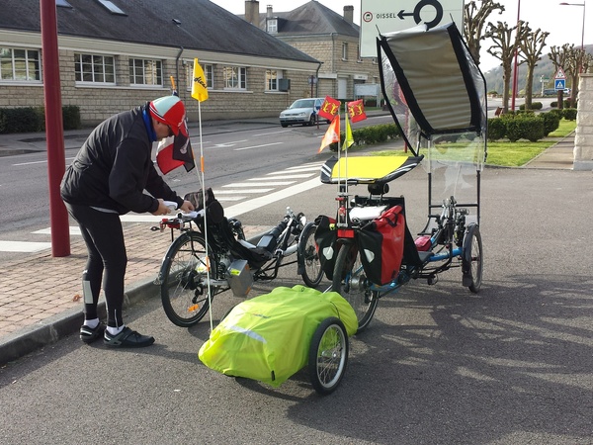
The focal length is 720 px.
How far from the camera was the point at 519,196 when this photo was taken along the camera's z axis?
12.6 metres

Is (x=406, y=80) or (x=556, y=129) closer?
(x=406, y=80)

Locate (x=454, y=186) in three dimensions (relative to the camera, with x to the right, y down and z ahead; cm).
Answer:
(160, -37, 727)

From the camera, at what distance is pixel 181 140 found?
5.51m

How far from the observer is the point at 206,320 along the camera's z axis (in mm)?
6019

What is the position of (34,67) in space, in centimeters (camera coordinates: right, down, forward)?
(-1153, -680, 3137)

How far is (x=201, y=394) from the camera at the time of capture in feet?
14.5

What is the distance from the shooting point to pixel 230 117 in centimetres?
4538

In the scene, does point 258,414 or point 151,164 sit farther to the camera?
point 151,164

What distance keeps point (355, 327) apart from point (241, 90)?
140 feet

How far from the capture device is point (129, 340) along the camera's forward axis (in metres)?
5.29

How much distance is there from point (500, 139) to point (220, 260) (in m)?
20.6

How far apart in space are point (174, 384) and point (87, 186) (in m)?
1.56

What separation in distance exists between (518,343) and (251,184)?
10373 mm

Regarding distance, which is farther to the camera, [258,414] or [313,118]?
[313,118]

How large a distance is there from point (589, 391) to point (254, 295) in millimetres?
3136

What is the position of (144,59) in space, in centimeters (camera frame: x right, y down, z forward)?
(-806, -864, 3799)

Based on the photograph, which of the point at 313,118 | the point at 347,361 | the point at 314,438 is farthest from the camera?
the point at 313,118

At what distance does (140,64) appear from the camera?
3786 centimetres

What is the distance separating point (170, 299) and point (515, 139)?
67.9ft

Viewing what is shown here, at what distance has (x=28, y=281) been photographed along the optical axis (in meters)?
6.85

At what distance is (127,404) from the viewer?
4.28 meters

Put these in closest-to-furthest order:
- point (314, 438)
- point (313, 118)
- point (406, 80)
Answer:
point (314, 438)
point (406, 80)
point (313, 118)
